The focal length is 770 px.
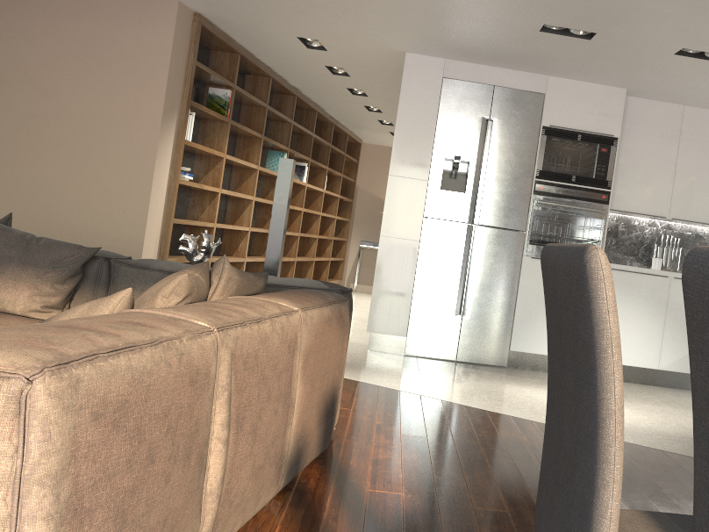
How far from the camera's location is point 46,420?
52.1 inches

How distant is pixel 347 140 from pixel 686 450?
841 centimetres

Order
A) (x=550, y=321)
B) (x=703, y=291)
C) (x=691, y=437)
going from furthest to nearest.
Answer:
(x=691, y=437)
(x=550, y=321)
(x=703, y=291)

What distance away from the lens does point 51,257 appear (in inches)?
136

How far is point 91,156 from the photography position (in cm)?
618

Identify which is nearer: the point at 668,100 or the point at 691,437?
the point at 691,437

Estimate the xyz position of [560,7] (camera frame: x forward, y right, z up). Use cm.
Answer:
(458, 126, 159)

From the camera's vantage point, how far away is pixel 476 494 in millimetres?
2985

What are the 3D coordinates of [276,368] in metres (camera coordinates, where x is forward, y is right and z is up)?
(2.39, -0.23, -0.31)

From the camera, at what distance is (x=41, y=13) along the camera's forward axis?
6254 millimetres

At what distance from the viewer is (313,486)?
9.51ft

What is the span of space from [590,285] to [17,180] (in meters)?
6.02

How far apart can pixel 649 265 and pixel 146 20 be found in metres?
4.75

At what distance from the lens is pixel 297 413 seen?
8.84 ft

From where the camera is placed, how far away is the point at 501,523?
2.69 meters

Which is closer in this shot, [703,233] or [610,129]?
[610,129]

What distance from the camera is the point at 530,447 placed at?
3816 mm

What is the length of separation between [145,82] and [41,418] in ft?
16.9

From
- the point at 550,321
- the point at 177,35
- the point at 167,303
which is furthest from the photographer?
the point at 177,35

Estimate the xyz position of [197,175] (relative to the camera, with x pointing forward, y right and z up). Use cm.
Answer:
(732, -141, 83)

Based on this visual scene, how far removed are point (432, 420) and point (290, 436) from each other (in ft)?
5.42

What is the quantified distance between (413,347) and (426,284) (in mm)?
531

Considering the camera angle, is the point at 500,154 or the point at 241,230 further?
the point at 241,230
